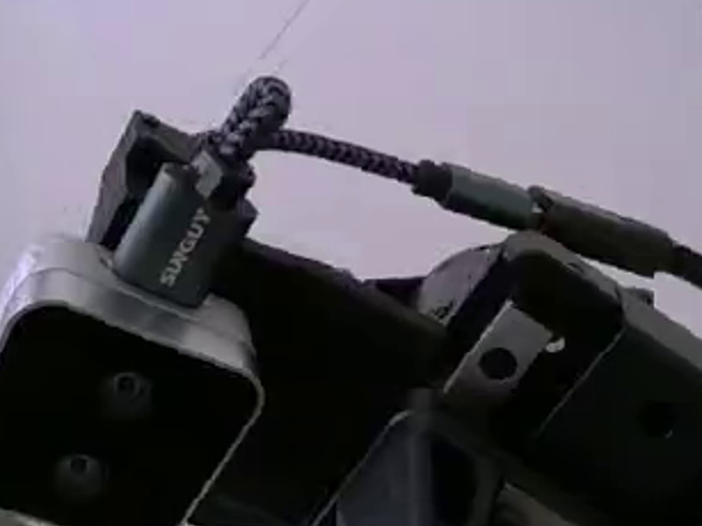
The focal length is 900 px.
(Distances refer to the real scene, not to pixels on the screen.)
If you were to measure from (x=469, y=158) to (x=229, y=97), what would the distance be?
22.0 cm

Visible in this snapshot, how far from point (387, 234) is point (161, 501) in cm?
67.6

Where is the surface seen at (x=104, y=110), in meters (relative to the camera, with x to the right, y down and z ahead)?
(-0.221, -0.135, 0.807)

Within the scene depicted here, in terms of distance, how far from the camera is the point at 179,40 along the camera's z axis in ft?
2.63

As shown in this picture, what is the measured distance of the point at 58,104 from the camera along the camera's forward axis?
2.646 ft

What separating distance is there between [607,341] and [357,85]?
2.244ft

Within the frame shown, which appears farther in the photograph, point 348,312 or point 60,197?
point 60,197

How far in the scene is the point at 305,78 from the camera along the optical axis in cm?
80.5

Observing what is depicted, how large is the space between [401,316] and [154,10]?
2.298 feet

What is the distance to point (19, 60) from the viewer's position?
803 mm

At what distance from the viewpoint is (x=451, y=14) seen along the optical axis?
31.54 inches

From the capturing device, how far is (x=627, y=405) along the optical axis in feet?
0.47

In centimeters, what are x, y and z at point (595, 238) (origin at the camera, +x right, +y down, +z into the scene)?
(5.4, -0.5, 20.1)

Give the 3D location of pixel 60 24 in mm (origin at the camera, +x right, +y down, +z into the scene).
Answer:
(-256, -210, 799)

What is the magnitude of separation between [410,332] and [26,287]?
6.6 centimetres

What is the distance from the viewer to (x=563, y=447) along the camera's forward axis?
0.15 m

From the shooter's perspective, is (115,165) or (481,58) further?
(481,58)

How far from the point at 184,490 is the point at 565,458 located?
0.06 metres

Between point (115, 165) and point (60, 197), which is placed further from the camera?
point (60, 197)

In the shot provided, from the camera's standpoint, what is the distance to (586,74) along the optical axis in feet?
2.65

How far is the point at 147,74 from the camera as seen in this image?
80.4cm
